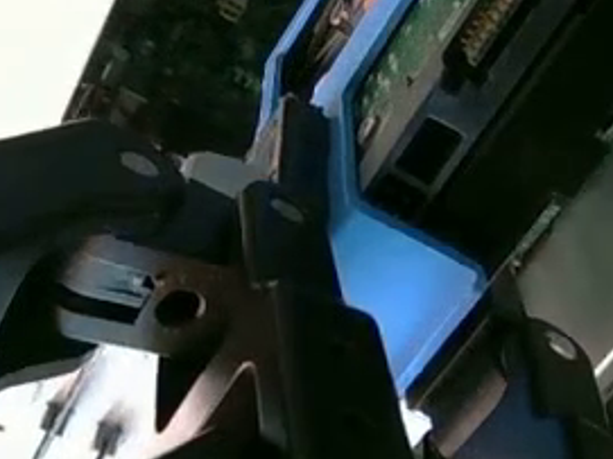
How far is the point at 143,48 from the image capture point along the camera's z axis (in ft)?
1.487

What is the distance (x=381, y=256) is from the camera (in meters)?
0.131

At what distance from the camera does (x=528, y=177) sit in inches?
5.18

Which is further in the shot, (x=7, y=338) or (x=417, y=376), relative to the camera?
(x=417, y=376)

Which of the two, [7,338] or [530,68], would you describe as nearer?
[7,338]

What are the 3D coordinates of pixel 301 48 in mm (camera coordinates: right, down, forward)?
(-1, -45, 224)

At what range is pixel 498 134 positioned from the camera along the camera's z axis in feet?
0.423

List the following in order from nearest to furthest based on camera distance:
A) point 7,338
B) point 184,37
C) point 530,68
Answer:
1. point 7,338
2. point 530,68
3. point 184,37

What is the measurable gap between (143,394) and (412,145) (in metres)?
0.475

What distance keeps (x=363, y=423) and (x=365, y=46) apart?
0.092 metres

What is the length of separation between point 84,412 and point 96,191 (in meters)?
0.512

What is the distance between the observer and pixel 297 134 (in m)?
0.146

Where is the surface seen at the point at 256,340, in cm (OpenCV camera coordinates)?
(-0.5, 1.2, 9.3)

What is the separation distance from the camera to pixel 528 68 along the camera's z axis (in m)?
0.125

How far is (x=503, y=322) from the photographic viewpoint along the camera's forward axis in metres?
0.127

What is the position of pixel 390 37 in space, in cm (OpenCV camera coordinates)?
(1.4, -3.3, 15.6)

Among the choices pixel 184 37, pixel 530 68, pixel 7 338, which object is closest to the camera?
pixel 7 338

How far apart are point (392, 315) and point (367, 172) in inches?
0.87

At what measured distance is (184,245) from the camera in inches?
4.19

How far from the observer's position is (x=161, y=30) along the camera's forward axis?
449 mm

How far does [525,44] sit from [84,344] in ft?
0.232

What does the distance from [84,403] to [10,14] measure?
0.335m
